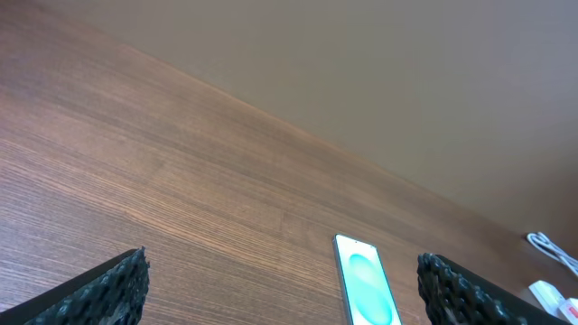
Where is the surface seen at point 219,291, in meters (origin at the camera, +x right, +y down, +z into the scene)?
(-0.064, 0.115, 0.263)

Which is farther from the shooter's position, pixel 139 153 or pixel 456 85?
pixel 456 85

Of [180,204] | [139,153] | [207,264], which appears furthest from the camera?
[139,153]

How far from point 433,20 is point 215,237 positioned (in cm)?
51.9

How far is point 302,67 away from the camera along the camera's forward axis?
0.567 metres

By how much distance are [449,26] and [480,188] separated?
0.402 m

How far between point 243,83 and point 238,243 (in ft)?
1.207

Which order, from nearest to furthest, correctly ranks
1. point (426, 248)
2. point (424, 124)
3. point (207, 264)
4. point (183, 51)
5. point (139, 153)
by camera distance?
point (207, 264) < point (139, 153) < point (426, 248) < point (183, 51) < point (424, 124)

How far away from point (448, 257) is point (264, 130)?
39.9cm

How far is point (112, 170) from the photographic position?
30.9 cm

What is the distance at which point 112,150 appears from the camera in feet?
1.085

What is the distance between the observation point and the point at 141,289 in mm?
92

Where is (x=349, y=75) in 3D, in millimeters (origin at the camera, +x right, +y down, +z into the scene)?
(118, -173, 574)

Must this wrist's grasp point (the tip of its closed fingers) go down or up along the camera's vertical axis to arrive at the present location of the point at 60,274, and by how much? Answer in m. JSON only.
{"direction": "down", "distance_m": 0.049}

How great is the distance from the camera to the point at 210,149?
423 mm

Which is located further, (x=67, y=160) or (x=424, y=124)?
(x=424, y=124)

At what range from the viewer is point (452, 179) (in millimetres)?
698

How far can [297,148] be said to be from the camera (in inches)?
21.91

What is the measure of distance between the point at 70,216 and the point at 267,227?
0.196 metres

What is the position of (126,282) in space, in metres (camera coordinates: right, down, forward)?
(-0.047, 0.034, 0.083)

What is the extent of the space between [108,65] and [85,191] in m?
0.282

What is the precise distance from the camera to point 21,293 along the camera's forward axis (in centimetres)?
19.5

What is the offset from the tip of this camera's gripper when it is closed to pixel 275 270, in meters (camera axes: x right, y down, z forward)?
(-0.015, 0.080, 0.215)

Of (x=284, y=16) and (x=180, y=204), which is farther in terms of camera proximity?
(x=284, y=16)

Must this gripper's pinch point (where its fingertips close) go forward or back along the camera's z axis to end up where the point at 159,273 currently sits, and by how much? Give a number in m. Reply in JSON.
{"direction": "forward", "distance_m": 0.154}

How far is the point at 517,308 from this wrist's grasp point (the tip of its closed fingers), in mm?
60

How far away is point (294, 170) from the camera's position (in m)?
0.489
